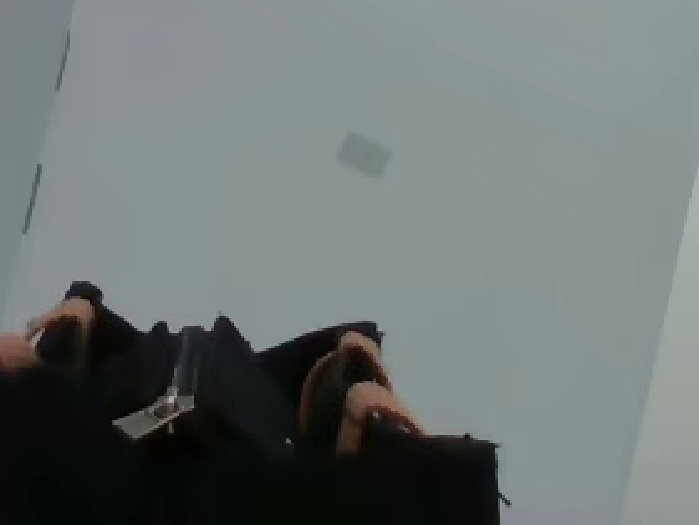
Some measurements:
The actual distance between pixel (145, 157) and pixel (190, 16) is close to 0.097 metres.
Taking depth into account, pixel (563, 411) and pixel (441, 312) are 0.095 metres apart.
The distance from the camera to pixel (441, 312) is 0.951 metres.
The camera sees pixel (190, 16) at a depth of 0.969 metres.
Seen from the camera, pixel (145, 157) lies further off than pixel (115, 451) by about 0.676 metres.
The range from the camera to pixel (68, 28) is 0.977 metres.
